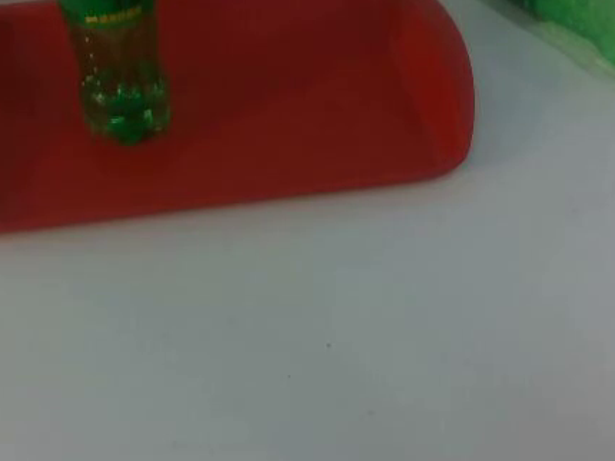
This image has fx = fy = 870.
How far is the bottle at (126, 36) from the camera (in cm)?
55.9
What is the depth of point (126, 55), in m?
0.566
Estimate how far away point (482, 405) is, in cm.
46.4
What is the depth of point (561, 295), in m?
0.507
